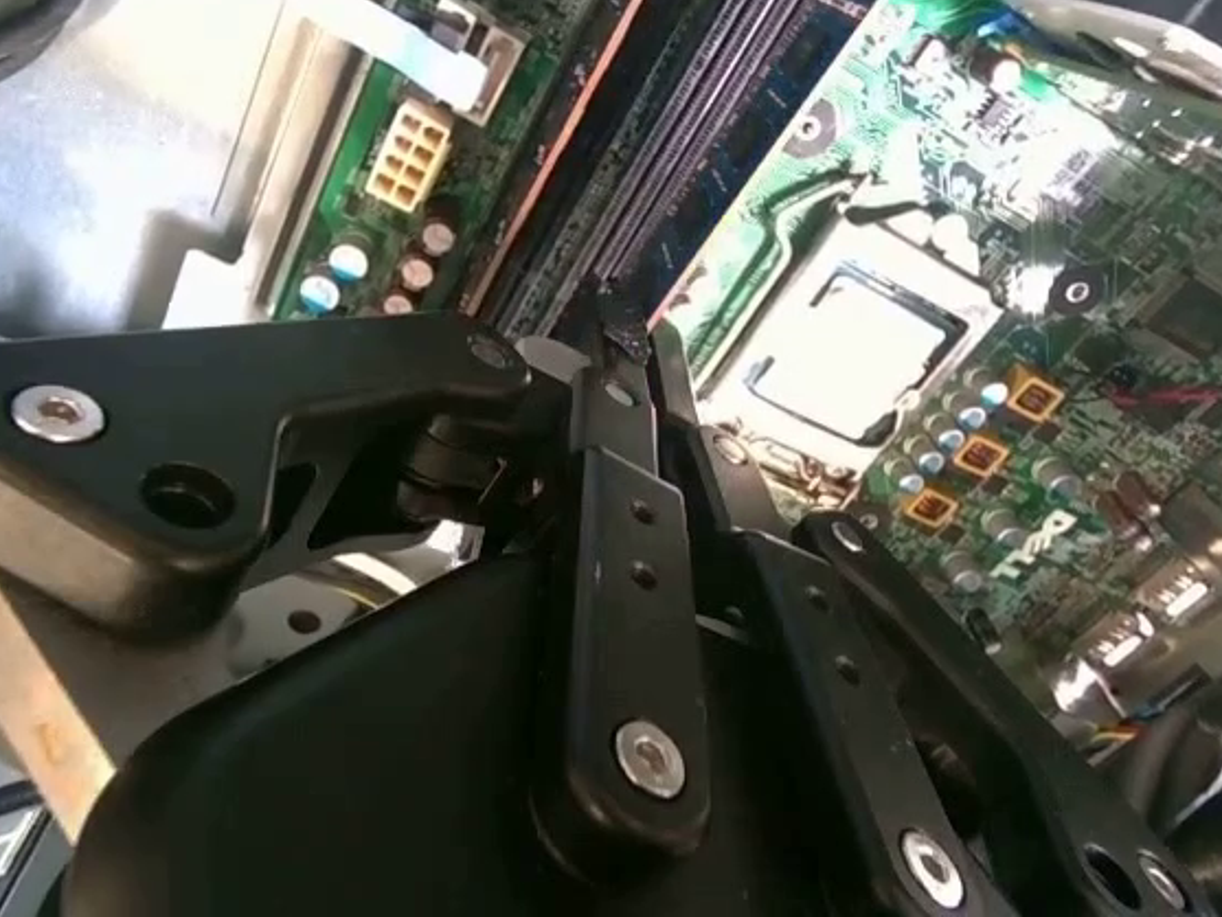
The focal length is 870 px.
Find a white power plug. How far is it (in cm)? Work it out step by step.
Position in the image: (411, 156)
Opposite edges: (381, 141), (440, 170)
Span in pixels = sqrt((440 - 381)^2 + (170 - 141)^2) = 66 px
Actual span ≈ 1.2 cm
Depth = focal length * actual span / span in pixels = 870 * 1.2 / 66 = 15.8 cm
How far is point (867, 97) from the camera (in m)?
0.170
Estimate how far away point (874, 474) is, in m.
0.216
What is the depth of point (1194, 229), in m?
0.187
